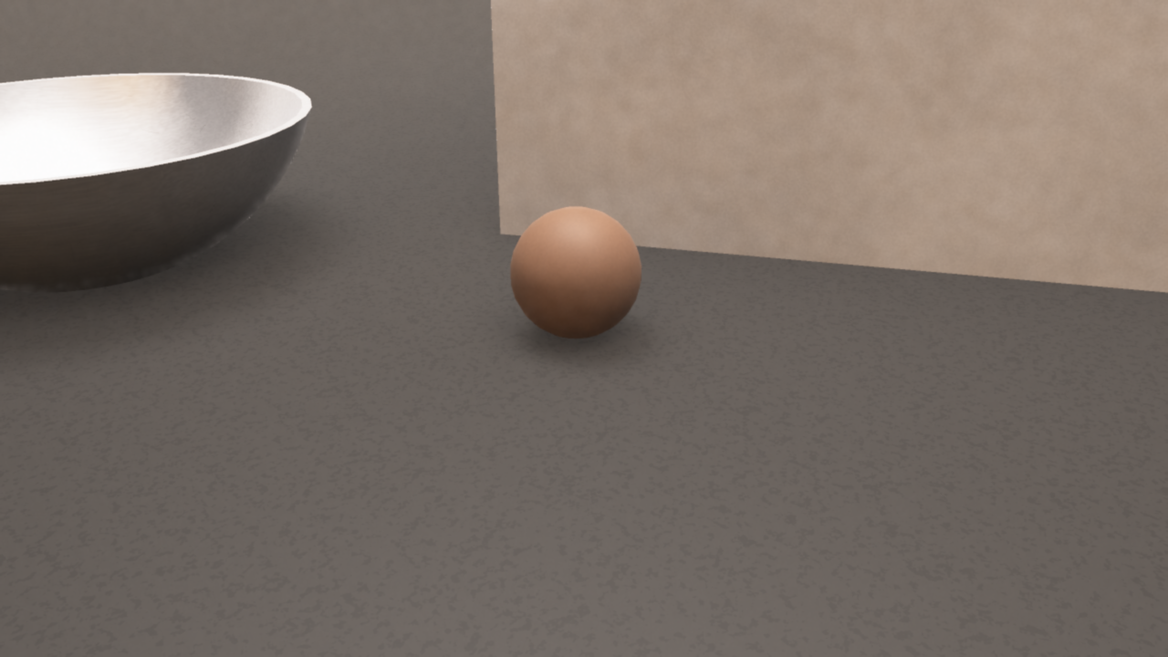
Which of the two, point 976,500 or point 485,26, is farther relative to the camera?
point 485,26

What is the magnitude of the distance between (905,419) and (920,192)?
10.5 centimetres

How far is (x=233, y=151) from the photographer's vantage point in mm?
278

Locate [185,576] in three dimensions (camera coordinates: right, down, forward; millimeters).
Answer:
(-75, 46, 178)

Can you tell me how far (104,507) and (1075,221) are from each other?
0.281 m

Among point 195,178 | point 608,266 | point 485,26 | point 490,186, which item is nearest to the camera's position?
point 608,266

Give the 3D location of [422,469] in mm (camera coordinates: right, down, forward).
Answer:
(-36, 31, 210)

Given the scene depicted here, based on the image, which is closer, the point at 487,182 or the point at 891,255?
the point at 891,255

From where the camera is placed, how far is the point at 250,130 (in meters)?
0.368

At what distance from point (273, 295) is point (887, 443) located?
18.9 centimetres

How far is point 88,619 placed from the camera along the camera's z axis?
16.8cm

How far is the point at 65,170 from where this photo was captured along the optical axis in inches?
14.52

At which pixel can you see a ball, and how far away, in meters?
(576, 272), 0.247 meters

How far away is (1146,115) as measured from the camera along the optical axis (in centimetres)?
28.0

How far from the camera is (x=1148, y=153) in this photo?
284 mm

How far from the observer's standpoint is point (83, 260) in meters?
0.274

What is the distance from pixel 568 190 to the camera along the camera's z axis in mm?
336

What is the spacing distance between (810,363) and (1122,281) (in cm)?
12.1
